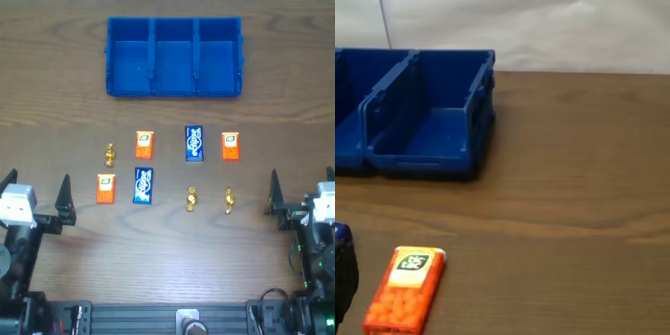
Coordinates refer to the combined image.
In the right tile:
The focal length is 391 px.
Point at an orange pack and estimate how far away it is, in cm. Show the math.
Pixel: (407, 288)
Edge pixels: (380, 284), (432, 301)
Size in pixels = sqrt((432 - 380)^2 + (301 - 284)^2) = 55 px
Real size: about 3.7 cm
Depth = focal length * real size / size in pixels = 391 * 3.7 / 55 = 26.3 cm
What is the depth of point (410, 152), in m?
0.409
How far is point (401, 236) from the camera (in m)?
0.320
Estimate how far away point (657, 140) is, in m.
0.434
